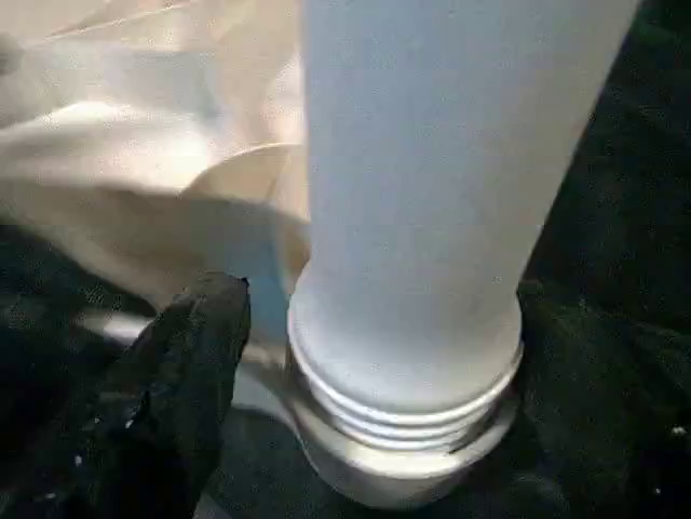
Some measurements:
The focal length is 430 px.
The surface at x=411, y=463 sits 0.09 meters from the camera.
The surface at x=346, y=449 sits 0.09 meters from the camera.
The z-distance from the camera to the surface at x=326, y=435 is 0.09 meters.
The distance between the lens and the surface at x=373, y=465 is 0.08 meters.
